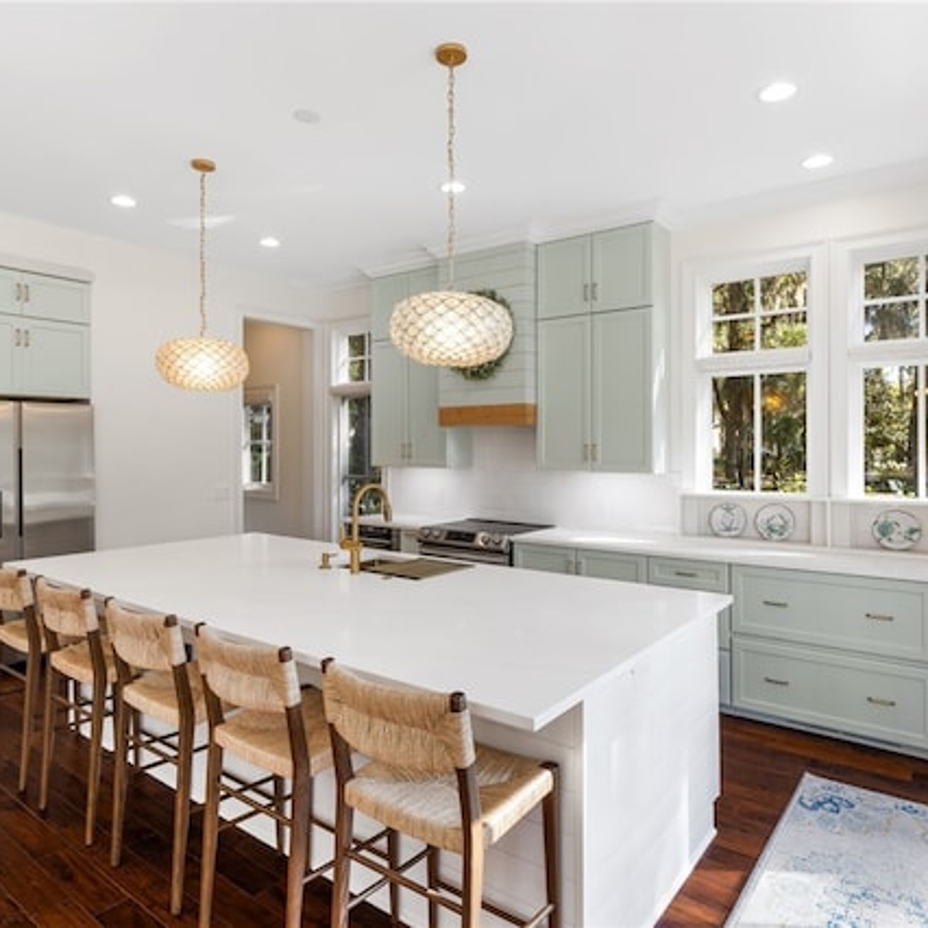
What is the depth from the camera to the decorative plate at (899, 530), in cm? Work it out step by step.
Edges: (870, 530), (922, 530)
Physical size parallel to the image plane: about 27.3 cm
Size in the image = 922 - 870 = 52 px
Focal length: about 700 px
Depth = focal length * physical size / size in the image = 700 * 27.3 / 52 = 367.5 cm
